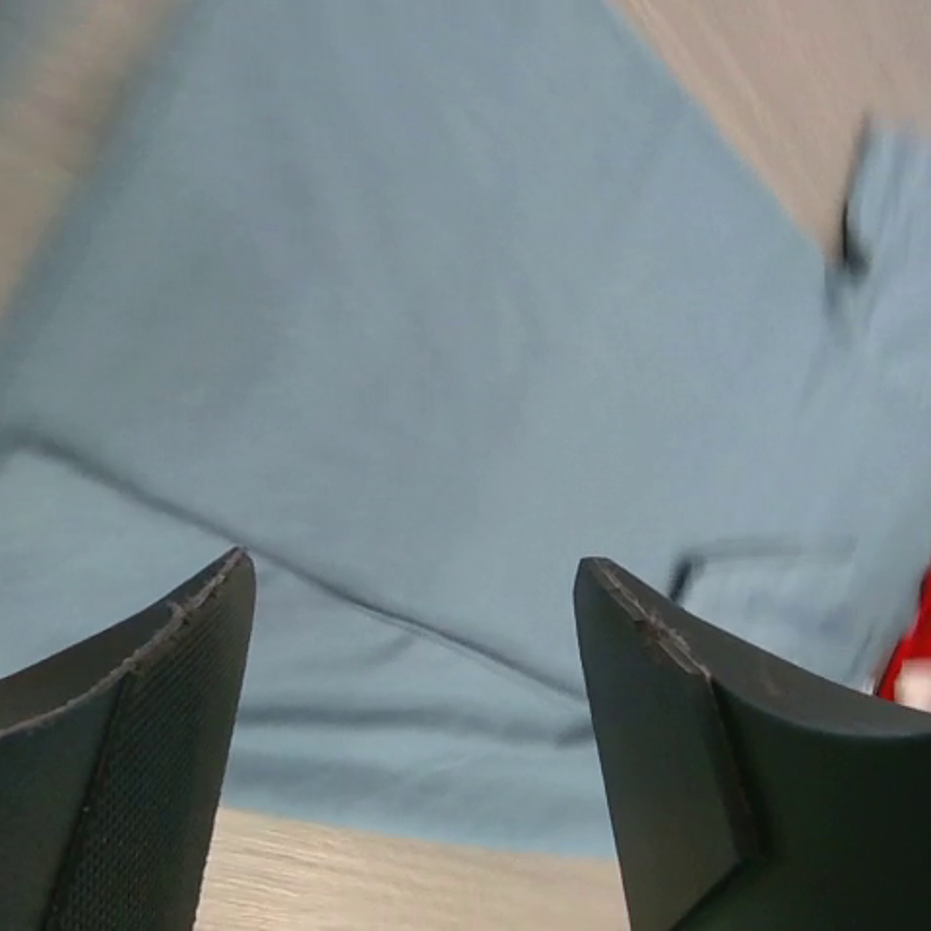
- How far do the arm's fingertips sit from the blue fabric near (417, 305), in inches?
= 7.4
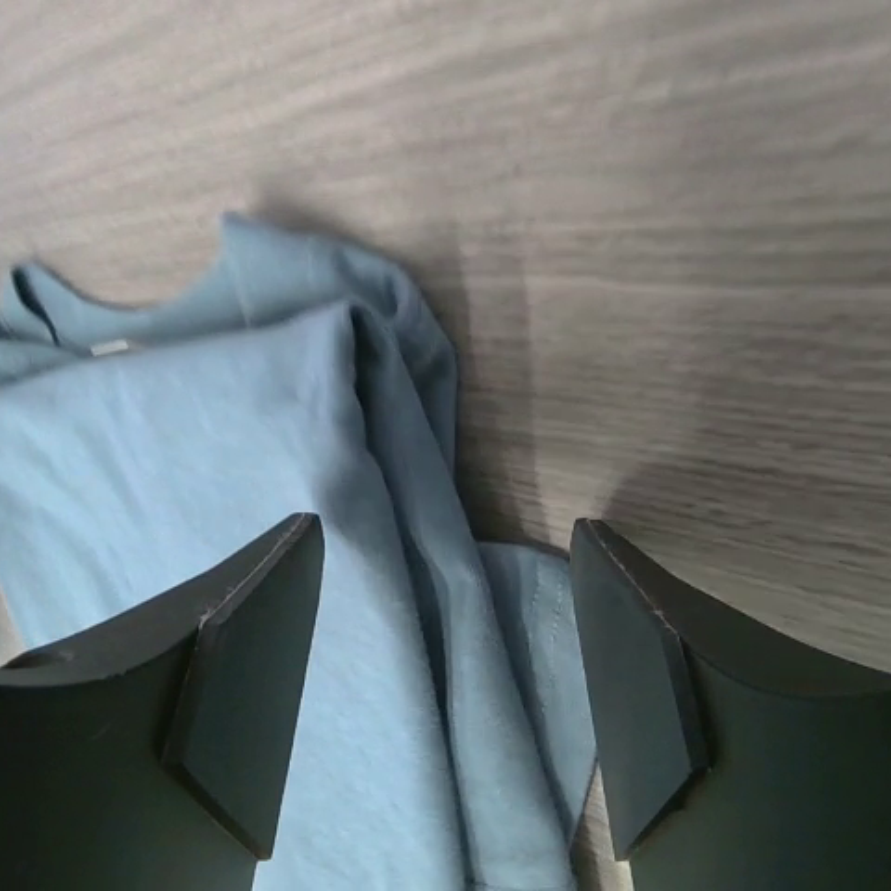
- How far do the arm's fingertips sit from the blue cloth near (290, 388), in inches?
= 2.1
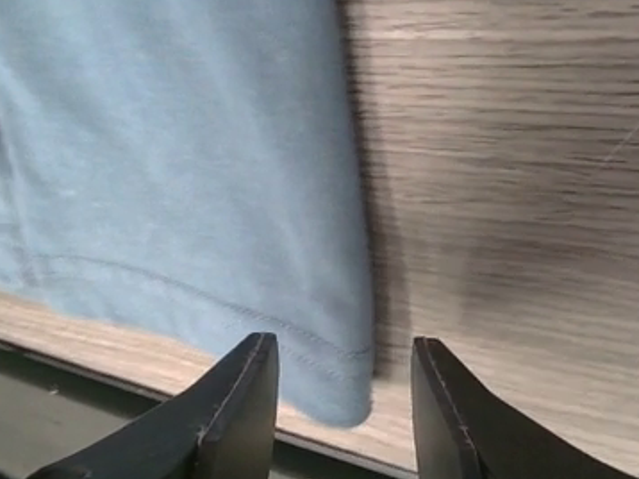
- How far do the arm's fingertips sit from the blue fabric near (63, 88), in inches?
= 3.9
